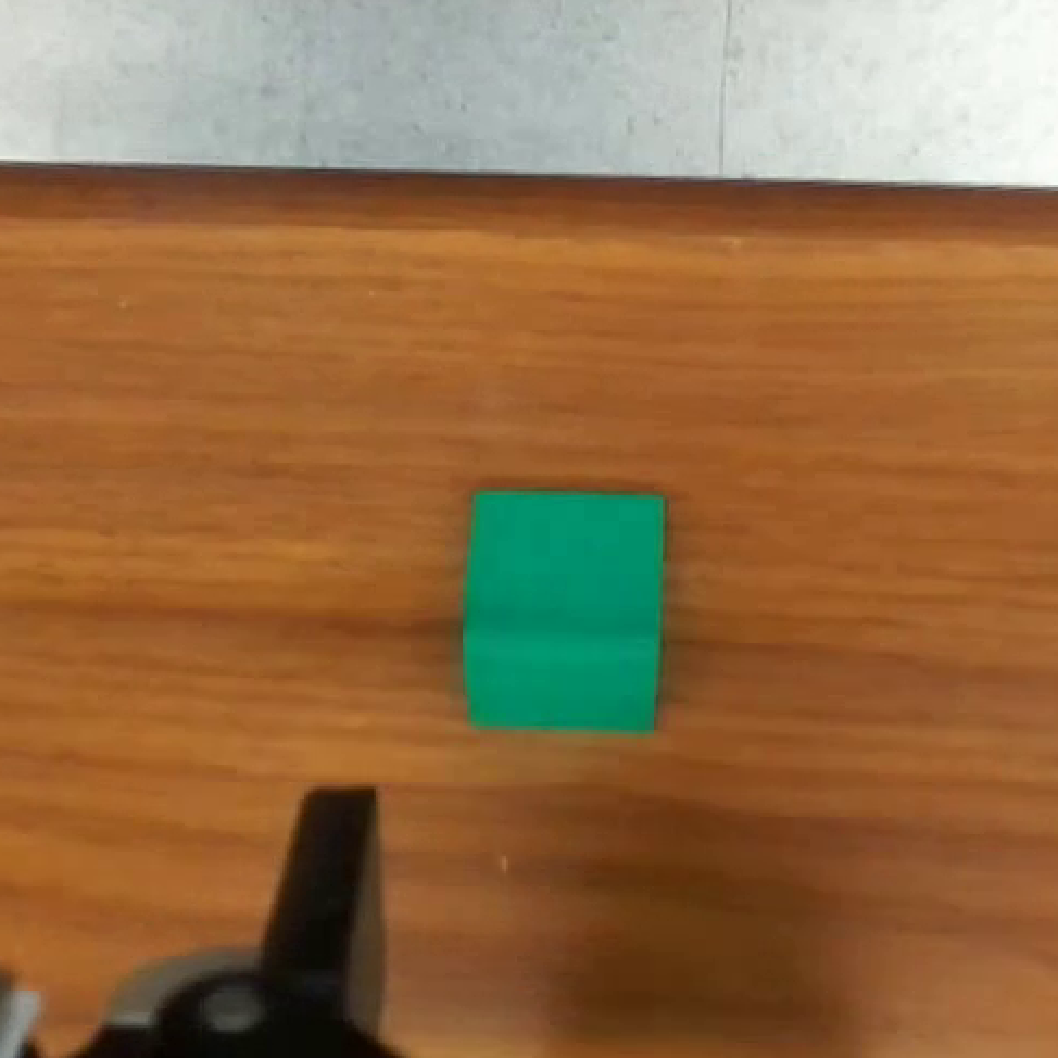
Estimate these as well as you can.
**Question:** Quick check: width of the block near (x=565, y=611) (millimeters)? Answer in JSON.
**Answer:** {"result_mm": 30}

